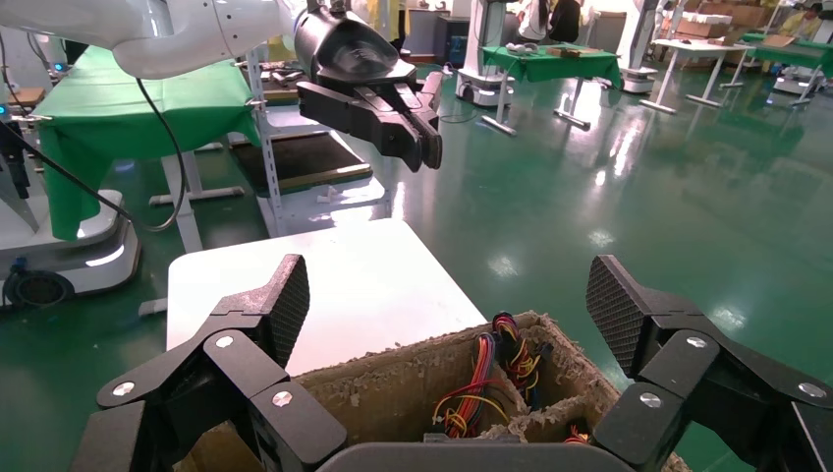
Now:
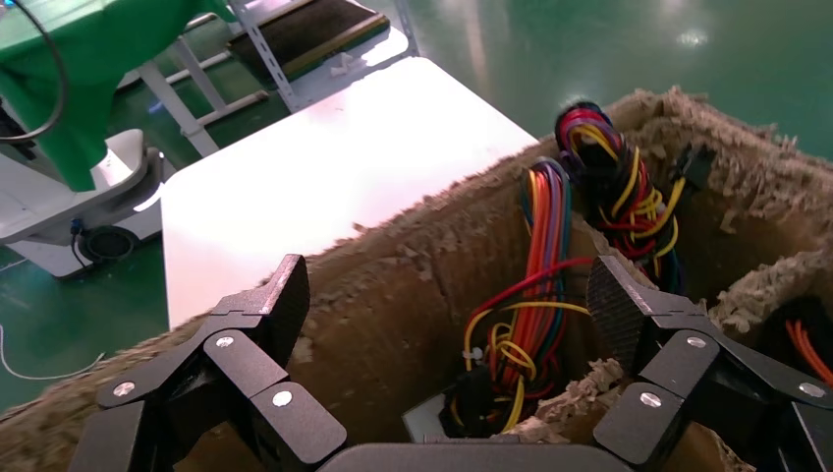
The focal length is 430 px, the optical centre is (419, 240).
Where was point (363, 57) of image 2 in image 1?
[345, 193]
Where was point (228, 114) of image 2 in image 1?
[202, 198]
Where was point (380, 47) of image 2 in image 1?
[360, 190]
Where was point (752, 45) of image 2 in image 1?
[633, 263]
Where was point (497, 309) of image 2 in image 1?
[454, 396]
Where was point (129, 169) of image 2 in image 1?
[101, 227]
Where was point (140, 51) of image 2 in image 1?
[174, 146]
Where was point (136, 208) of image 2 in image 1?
[88, 263]
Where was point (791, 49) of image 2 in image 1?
[657, 273]
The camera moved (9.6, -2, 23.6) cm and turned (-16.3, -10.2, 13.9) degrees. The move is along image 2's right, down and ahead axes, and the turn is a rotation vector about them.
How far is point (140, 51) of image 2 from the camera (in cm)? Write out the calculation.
In image 1: (174, 146)
Lens distortion: small
Corrected for the turn = (174, 146) rotated by (16.3, 10.2, -13.9) degrees = (221, 77)
Disparity in x = 221 − 140 = 81 px
Pixels from centre = 221 − 419 = -198 px
Depth = (focal length × move right − pixels from centre × move ahead) / disparity = (430 × 9.6 − (-198) × 23.6) / 81 = (4128 − (-4672.8)) / 81 = 8800.8 / 81 = 108.7 cm
